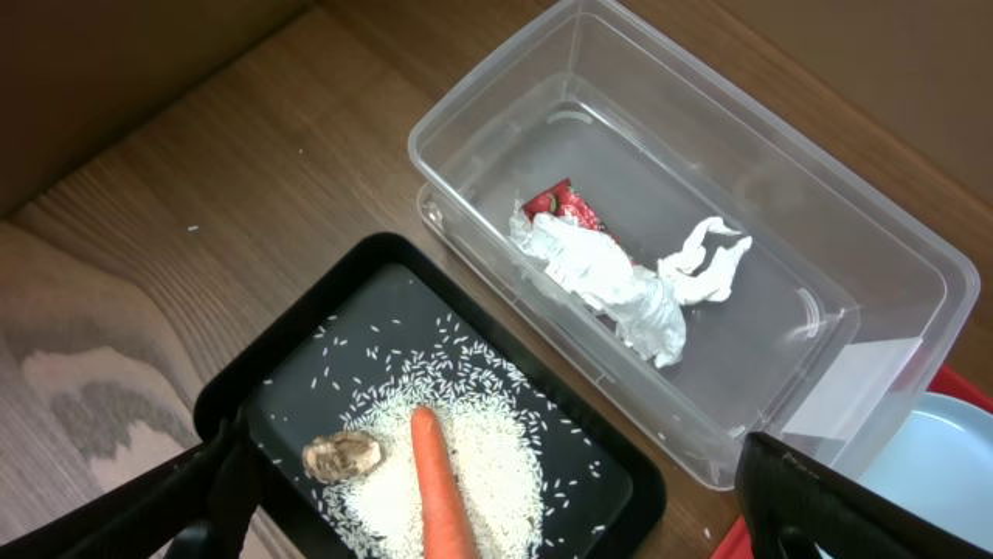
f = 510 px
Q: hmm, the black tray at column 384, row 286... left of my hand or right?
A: left
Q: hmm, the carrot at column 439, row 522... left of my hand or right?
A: left
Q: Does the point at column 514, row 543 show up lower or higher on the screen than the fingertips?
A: lower
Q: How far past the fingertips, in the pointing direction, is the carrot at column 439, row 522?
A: 147 millimeters
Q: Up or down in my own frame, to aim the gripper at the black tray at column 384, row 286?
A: down
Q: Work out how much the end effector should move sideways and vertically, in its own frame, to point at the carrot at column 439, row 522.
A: left: 36 millimeters, down: 205 millimeters
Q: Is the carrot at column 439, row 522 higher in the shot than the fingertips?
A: no
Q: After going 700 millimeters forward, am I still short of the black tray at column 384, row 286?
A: no
